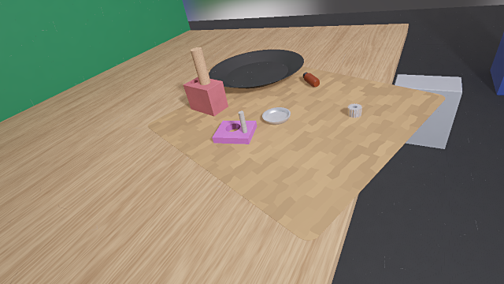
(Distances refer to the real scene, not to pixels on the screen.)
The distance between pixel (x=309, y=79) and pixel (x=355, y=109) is 14.9 centimeters.
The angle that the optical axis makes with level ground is 35 degrees.
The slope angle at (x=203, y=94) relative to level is 89 degrees.
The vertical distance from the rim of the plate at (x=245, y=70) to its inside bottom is 1.9 centimeters.
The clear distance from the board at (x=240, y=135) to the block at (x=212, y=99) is 4.6 centimeters.
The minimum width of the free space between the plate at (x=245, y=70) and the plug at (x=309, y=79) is 1.3 centimeters.
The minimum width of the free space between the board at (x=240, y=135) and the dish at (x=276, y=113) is 1.5 centimeters.
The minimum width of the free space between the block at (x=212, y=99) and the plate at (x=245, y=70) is 3.1 centimeters.
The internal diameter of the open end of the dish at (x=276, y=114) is 4.5 centimeters.
